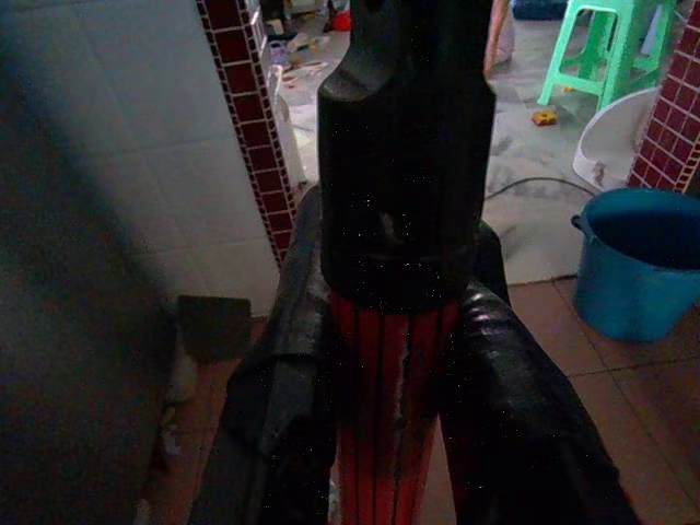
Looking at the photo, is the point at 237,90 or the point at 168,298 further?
the point at 168,298

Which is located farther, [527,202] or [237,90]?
[527,202]

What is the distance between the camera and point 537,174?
56.13 inches

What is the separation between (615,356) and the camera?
3.053 ft

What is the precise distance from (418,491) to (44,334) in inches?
26.40

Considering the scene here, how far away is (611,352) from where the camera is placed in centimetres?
93.5

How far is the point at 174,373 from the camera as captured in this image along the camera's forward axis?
3.061ft

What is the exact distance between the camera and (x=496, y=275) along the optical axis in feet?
0.25

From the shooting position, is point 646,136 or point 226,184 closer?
point 226,184

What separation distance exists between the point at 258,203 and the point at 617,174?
3.320ft

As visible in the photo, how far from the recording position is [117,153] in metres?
0.78

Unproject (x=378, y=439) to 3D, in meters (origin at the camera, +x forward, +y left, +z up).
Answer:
(0.081, -0.004, -0.032)

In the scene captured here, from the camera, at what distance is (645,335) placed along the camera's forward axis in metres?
0.92

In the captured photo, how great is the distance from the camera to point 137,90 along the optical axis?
707 mm

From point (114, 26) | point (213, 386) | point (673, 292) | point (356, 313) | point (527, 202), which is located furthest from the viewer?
point (527, 202)

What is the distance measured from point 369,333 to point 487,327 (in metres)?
0.02

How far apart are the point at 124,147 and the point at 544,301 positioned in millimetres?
936

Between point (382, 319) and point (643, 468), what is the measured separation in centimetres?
93.7

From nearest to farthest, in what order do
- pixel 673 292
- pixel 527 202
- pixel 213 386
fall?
pixel 673 292 → pixel 213 386 → pixel 527 202

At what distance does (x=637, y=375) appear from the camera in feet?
2.94

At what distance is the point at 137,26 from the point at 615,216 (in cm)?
96.3

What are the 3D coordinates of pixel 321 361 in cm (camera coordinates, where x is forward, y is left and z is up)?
(6.3, 0.5, -1.4)

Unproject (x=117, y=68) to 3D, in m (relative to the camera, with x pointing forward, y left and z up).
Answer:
(0.682, 0.363, 0.295)
